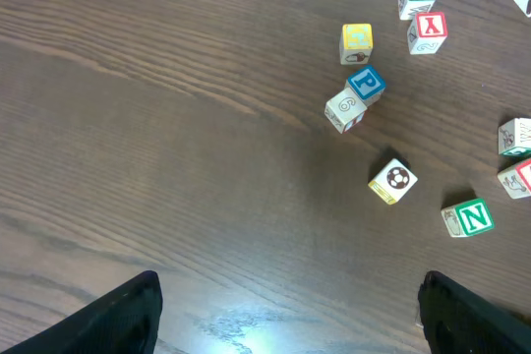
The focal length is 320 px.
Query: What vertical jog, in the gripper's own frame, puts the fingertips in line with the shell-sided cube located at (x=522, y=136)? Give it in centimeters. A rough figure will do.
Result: The gripper's vertical error to the shell-sided cube located at (x=522, y=136), expressed in its own frame, is 3 cm down.
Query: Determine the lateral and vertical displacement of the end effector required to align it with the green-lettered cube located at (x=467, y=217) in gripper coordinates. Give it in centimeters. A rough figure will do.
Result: The in-plane displacement from the gripper axis to the green-lettered cube located at (x=467, y=217) amounts to 17 cm to the right and 9 cm down.
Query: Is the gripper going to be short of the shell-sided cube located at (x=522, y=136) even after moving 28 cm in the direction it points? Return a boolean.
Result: false
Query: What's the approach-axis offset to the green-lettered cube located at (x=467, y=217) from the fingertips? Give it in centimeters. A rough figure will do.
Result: Measured along the approach axis, the fingertips are short of the green-lettered cube located at (x=467, y=217) by 17 cm.
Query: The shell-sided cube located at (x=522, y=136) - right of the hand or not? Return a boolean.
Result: true
